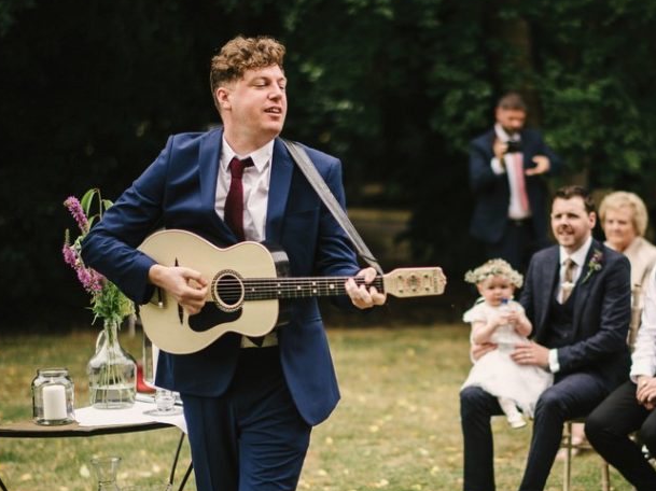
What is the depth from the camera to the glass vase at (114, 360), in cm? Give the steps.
Edges: (111, 321), (111, 409)
Real size across the view ≈ 38.2 cm
Apparent size = 409 - 321 = 88 px
Focal length ≈ 1220 px
Distance = focal length * real size / apparent size = 1220 * 38.2 / 88 = 529.6 cm
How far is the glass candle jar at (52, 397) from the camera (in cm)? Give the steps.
Edges: (52, 368), (52, 425)
Real size across the view ≈ 23.8 cm
Apparent size = 425 - 368 = 57 px
Distance = focal length * real size / apparent size = 1220 * 23.8 / 57 = 509.4 cm
